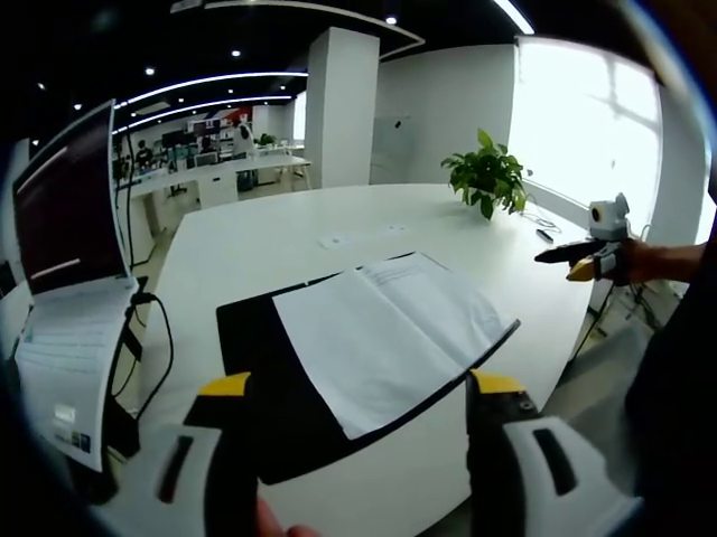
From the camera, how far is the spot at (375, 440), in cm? 21.5 cm.
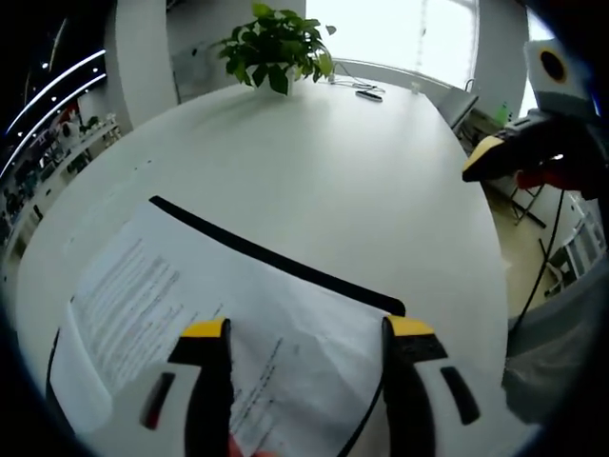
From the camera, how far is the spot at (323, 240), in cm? 17.4 cm.
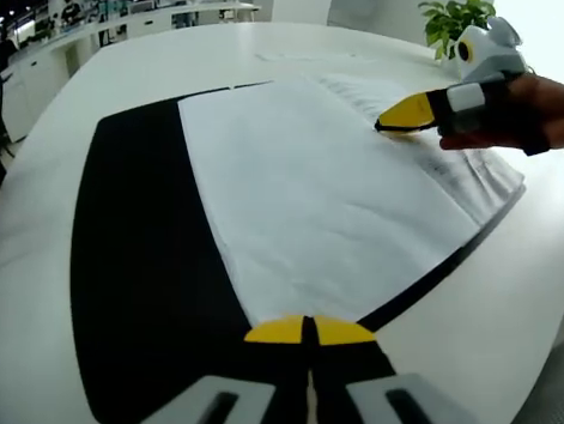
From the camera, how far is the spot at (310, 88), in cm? 30.4 cm.
